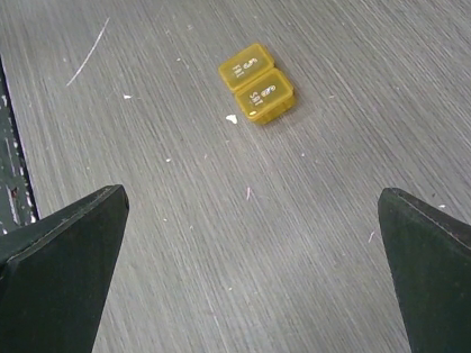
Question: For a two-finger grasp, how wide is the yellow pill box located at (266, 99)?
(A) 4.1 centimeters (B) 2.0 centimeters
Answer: (A)

